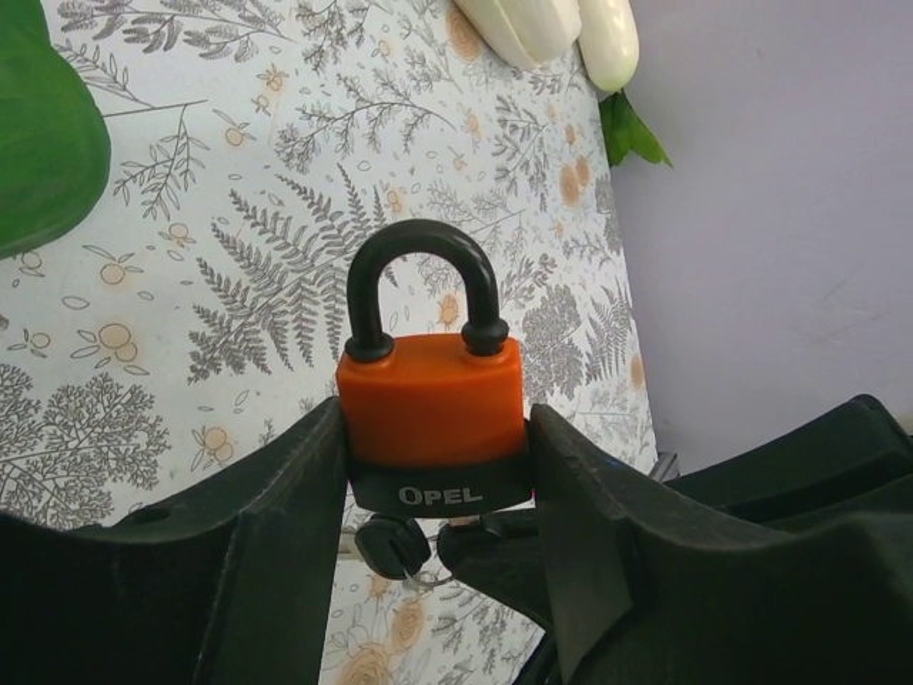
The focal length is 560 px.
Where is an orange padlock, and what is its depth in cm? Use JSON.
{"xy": [432, 403], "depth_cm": 12.0}
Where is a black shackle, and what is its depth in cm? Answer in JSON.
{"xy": [410, 236], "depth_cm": 11.0}
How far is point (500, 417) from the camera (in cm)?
12.4
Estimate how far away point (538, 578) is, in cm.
15.9
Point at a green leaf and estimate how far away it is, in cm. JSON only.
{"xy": [625, 134], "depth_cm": 60.0}
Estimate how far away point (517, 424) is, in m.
0.128
